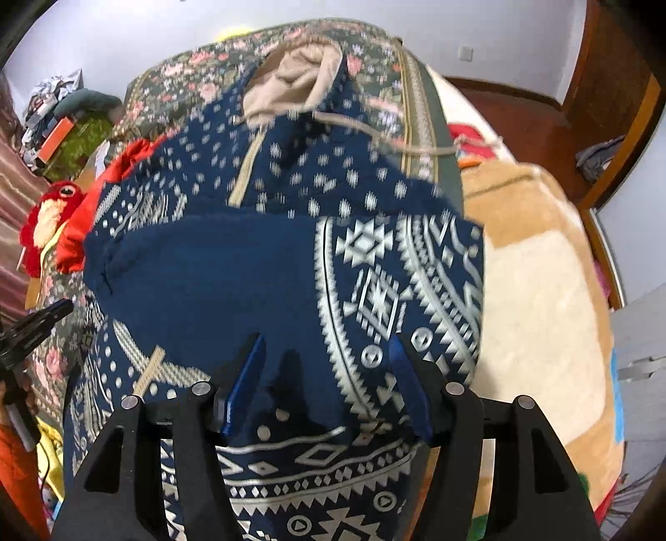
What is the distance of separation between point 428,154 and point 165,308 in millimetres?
296

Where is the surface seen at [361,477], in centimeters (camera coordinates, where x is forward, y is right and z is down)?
(10.0, 1.9, 10.4)

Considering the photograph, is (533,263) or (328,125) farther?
(328,125)

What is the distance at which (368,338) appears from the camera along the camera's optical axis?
147mm

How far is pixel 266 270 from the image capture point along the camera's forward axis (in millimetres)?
192

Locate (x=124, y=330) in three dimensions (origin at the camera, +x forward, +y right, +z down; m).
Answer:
(0.185, -0.190, 0.054)

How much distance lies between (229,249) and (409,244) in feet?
0.475

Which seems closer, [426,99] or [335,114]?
[335,114]

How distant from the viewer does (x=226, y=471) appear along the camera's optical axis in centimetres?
10.5

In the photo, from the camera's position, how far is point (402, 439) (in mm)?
113

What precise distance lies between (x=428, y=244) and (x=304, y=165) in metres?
0.136

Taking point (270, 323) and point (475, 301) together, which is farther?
point (270, 323)

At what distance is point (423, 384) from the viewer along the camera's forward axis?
0.255 feet

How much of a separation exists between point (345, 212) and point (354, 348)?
11.5 centimetres

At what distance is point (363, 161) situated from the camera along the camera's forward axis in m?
0.214

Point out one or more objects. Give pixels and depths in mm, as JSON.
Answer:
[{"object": "beige blanket", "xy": [541, 291], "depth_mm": 150}]

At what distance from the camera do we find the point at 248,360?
92 mm

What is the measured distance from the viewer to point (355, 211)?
20.8 centimetres
